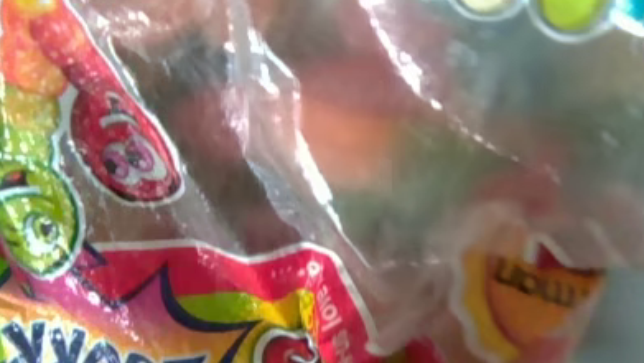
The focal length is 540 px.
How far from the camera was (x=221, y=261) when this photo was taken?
0.358 ft

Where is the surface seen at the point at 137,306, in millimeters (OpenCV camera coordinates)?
(-37, 25, 111)

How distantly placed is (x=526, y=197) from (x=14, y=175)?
0.10 m

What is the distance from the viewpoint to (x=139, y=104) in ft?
0.37

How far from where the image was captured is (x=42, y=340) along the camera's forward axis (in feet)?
0.38

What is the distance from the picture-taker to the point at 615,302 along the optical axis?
0.10m

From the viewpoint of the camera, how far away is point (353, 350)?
0.255 feet

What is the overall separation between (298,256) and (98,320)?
4.3cm

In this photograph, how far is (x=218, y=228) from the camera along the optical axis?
0.360 ft

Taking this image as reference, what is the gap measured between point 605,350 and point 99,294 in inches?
4.12

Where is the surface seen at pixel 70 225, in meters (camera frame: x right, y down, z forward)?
(-0.051, 0.009, 0.115)

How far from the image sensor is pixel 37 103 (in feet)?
0.38

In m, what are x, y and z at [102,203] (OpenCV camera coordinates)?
(-0.044, 0.005, 0.114)

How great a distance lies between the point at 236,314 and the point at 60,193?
4.4cm

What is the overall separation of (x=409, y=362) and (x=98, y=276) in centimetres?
7.0

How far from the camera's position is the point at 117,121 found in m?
0.11

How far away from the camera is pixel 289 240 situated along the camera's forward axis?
108 mm

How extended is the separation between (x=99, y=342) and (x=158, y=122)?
4.6 cm
